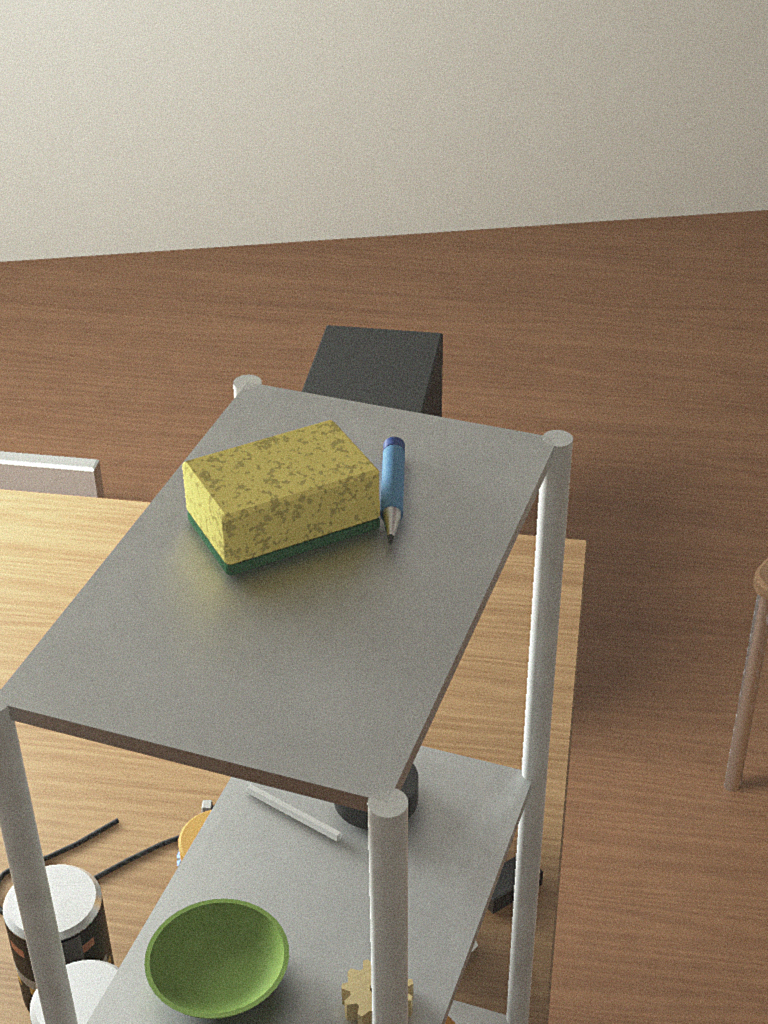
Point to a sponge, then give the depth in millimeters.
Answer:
[281, 496], 761 millimeters

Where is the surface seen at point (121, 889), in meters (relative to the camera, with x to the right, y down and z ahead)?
(-0.223, 0.321, 1.305)

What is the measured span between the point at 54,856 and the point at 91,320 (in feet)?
9.328

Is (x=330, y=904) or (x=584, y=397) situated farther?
(x=584, y=397)

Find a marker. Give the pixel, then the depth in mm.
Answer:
(392,485), 812 mm

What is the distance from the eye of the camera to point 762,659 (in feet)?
8.121

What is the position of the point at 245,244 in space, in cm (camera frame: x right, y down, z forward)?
(-39.4, -76.1, 436.2)

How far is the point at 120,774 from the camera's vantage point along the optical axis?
55.64 inches

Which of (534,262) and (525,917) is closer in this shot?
(525,917)

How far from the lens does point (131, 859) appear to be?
132.7 centimetres

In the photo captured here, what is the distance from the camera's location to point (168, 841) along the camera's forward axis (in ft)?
4.403

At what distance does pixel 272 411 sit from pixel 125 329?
316.9 cm

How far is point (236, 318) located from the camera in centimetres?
401.9

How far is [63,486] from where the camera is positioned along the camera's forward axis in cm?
313.2

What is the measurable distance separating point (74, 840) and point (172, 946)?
18.47 inches

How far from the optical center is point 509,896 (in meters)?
1.281

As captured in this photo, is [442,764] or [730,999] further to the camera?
[730,999]

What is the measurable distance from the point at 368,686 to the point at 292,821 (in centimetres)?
32.0

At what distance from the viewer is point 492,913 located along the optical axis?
1.279m
